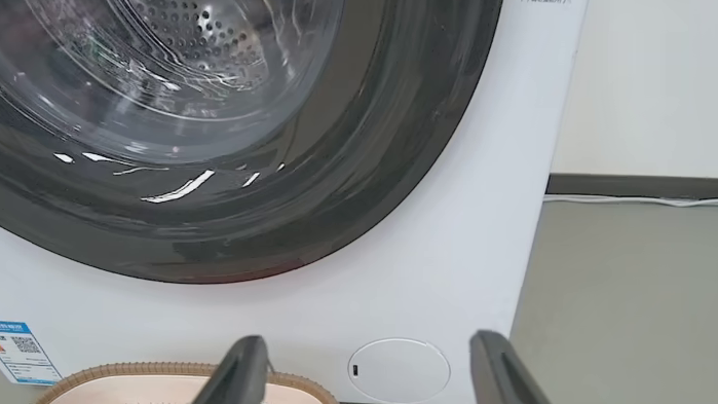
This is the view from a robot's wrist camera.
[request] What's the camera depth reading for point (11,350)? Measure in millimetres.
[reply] About 615 mm.
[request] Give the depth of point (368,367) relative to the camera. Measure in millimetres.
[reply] About 567 mm.
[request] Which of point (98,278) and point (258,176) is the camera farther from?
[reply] Point (98,278).
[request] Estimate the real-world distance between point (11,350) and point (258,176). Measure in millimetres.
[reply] About 448 mm.
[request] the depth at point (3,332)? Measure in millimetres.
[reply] About 598 mm.
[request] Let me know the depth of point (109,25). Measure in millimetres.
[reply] About 435 mm.
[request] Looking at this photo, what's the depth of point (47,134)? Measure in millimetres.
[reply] About 444 mm.
